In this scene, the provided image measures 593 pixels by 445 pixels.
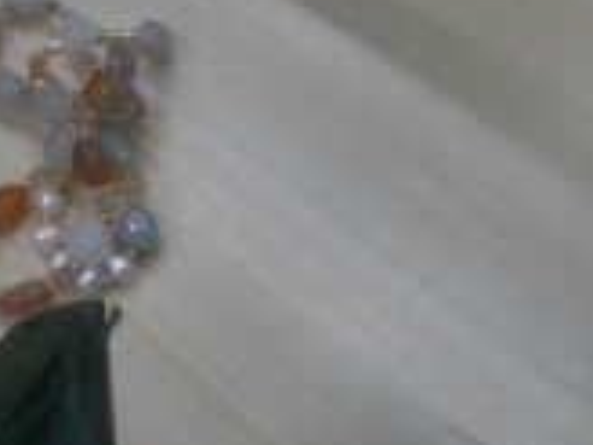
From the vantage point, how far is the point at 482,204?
0.497 feet

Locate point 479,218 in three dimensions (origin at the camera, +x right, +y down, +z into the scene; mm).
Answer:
(35, 0, 150)

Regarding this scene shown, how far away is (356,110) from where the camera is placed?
0.533 feet

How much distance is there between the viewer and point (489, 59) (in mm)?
167

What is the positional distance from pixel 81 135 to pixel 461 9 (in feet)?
0.28

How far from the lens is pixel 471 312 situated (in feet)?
0.46

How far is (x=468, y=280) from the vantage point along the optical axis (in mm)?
144

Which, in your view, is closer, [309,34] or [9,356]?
[9,356]

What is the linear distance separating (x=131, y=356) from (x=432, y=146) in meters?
0.07

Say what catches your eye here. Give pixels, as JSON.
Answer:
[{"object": "bracelet", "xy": [52, 168]}]

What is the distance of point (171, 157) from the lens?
16.0cm

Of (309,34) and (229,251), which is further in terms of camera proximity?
(309,34)

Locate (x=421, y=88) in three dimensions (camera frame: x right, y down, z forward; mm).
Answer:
(25, -27, 164)

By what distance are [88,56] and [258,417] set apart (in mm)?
86

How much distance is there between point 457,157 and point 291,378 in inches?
2.16

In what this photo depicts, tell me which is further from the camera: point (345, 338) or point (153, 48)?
point (153, 48)

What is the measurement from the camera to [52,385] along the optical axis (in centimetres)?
7.6

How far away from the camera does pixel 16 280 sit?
0.490 feet
